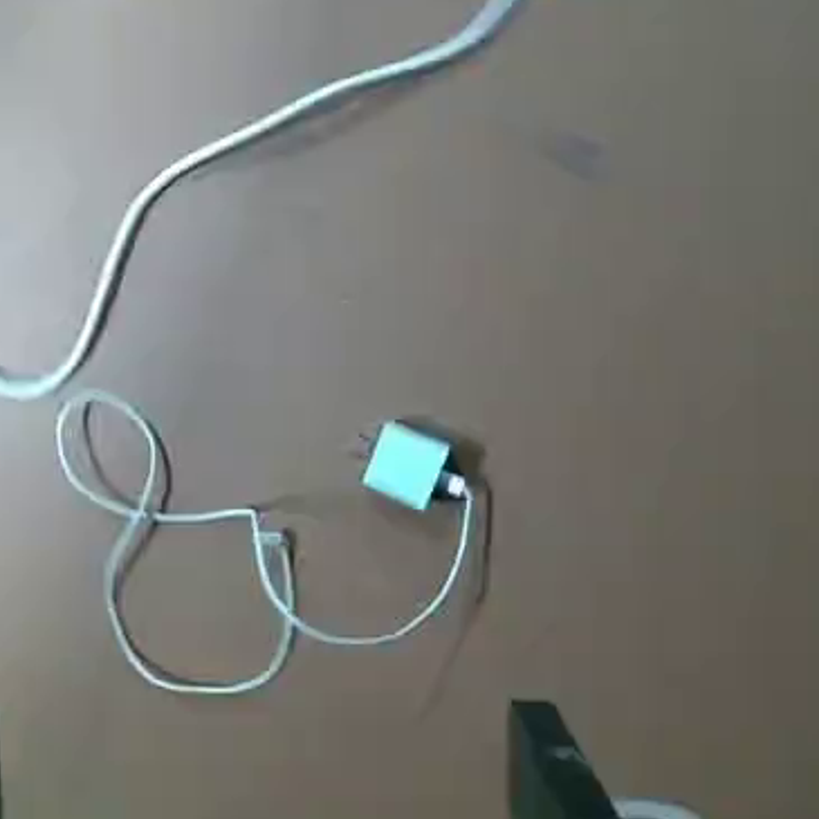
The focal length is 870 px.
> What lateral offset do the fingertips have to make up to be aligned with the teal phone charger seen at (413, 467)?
Right 0.071 metres
